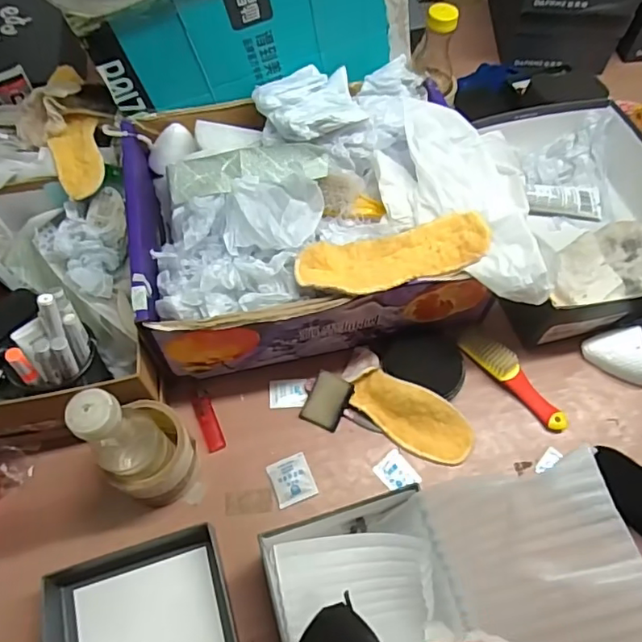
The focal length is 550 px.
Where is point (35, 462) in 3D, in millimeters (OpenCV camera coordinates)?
(-319, 158, 613)

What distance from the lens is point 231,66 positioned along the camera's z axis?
66.1cm

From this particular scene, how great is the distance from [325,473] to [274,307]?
196 mm

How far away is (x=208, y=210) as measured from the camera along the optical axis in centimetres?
60.2

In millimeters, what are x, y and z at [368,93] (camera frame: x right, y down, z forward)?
(60, -286, 691)

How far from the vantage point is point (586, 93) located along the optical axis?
2.648 ft

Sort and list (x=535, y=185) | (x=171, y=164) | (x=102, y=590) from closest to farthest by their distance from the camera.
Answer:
1. (x=102, y=590)
2. (x=171, y=164)
3. (x=535, y=185)

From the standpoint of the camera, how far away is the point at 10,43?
0.816 m

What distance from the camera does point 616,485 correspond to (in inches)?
23.51

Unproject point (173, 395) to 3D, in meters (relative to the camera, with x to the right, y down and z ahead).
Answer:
(-0.175, 0.088, 0.651)

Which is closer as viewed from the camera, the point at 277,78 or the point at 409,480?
the point at 409,480

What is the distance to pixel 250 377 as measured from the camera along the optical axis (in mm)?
665

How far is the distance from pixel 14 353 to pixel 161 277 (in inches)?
6.22

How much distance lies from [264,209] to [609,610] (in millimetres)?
452

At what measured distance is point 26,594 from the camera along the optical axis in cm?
55.7

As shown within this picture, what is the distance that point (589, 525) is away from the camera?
37.3cm

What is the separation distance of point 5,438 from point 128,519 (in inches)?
6.25

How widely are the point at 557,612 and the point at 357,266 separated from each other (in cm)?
34.9

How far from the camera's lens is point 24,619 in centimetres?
54.7

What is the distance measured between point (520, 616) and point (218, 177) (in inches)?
20.42

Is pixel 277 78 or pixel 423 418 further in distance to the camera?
pixel 277 78

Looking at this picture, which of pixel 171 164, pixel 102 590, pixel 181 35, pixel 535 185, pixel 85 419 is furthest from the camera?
pixel 535 185

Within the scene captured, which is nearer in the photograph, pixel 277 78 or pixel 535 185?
pixel 277 78
